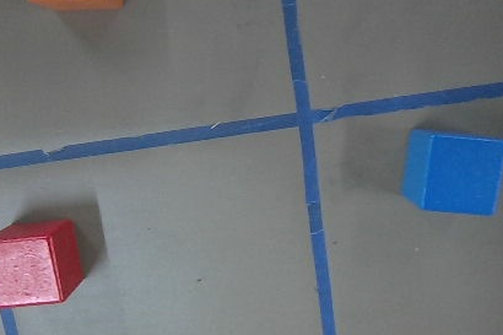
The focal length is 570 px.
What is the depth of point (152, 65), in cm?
39.9
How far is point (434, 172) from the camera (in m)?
0.36
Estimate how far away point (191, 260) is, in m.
0.43
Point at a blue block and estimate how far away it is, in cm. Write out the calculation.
Location: (455, 173)
Opposite edges: (404, 166), (502, 179)
Span in the image = √((502 − 404)² + (179 − 166)²) = 99 px
Physical span ≈ 6.6 cm
Depth = focal length × physical span / span in the image = 570 × 6.6 / 99 = 38.0 cm
